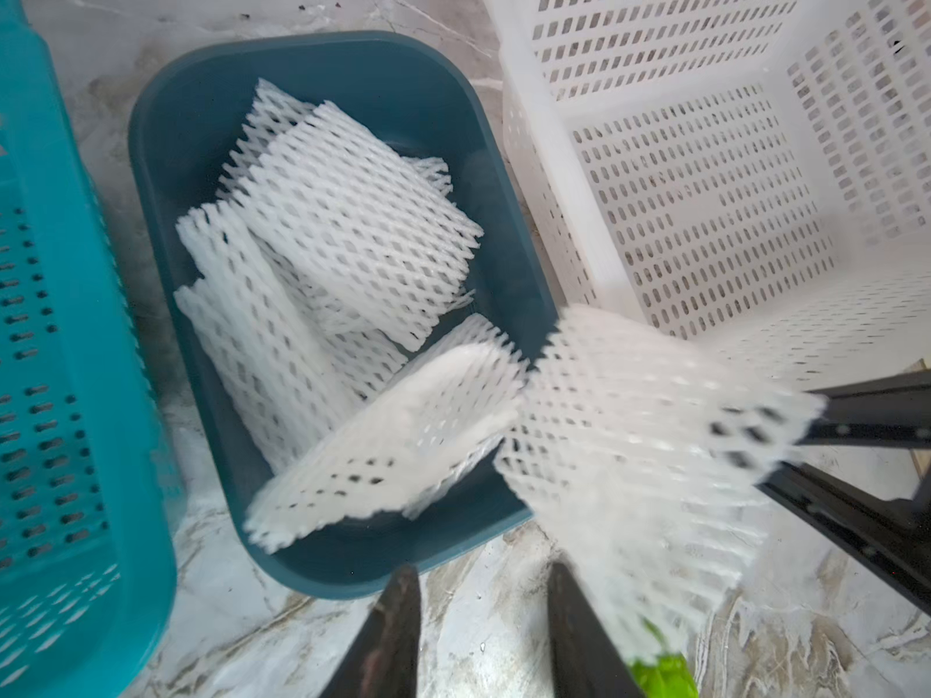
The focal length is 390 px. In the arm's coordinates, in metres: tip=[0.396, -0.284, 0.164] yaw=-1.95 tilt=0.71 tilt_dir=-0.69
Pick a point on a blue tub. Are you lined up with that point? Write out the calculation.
Blue tub: pixel (310, 562)
Where the gripper would land, going straight down: (425, 506)
Gap right in the image: about -0.055 m
Gap up in the image: about -0.014 m
Image right, in the arm's axes = (cos(yaw), sin(yaw)) = (cos(-1.95), sin(-1.95)) = (-0.370, -0.929)
Image up, in the arm's axes = (-sin(yaw), cos(yaw)) = (0.929, -0.370)
Move = gap right * image right + gap up * image up = -0.055 * (-0.370, -0.929) + (-0.014) * (0.929, -0.370) = (0.007, 0.056) m
Target = tip + move = (0.396, -0.284) + (0.007, 0.056) = (0.403, -0.228) m
Length of the move = sqrt(0.007^2 + 0.056^2) = 0.056 m
Lined up (within 0.02 m)? 0.056 >= 0.02, so no
